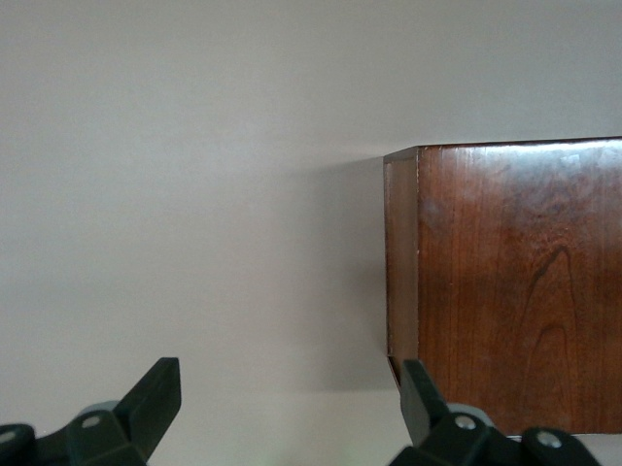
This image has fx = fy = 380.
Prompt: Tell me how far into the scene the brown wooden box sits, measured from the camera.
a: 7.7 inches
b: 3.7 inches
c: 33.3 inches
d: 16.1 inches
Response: d

